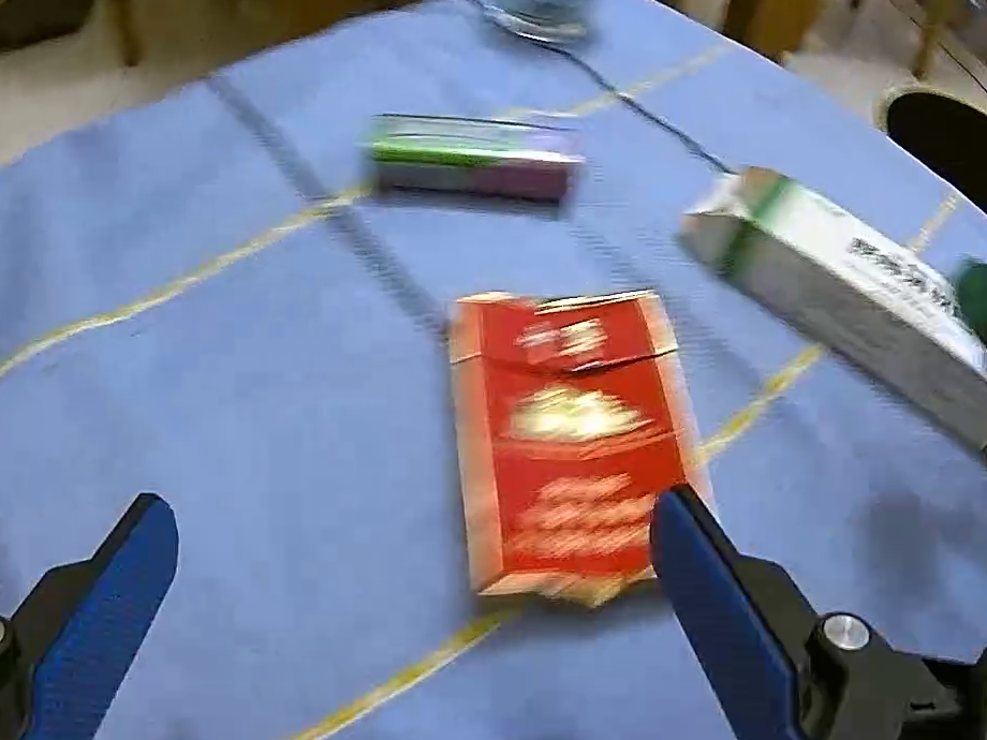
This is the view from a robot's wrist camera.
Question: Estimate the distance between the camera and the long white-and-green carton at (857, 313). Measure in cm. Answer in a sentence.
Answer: The distance from the camera to the long white-and-green carton at (857, 313) is 19.3 centimetres.

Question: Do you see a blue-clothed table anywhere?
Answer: Yes.

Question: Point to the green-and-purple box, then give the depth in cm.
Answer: (471, 158), 24.5 centimetres

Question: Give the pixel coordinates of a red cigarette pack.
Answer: (557, 442)

